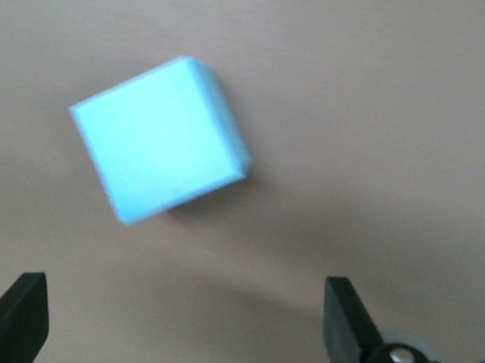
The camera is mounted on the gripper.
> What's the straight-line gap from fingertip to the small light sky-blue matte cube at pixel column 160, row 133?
2.9 inches
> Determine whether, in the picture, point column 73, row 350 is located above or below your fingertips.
below
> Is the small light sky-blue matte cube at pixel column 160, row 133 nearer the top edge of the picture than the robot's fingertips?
yes
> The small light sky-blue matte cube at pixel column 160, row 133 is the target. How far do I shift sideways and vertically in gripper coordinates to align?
left 0.6 inches, then up 1.8 inches
